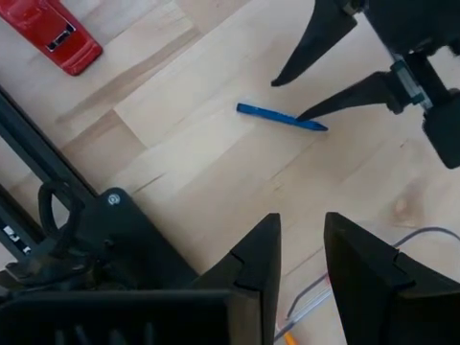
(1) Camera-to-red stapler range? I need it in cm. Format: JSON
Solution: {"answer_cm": 22.8}
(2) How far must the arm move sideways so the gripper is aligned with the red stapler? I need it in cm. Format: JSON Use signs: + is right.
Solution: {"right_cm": -18.3}
